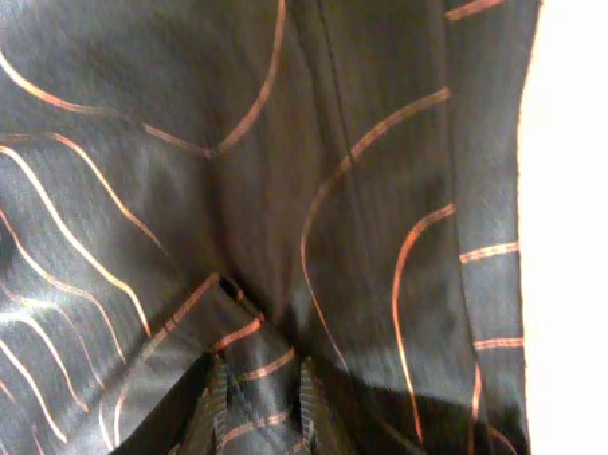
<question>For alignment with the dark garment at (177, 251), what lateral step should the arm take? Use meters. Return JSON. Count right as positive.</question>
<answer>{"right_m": -0.018}</answer>
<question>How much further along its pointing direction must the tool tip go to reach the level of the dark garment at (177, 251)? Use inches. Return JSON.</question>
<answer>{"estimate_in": 0.4}</answer>
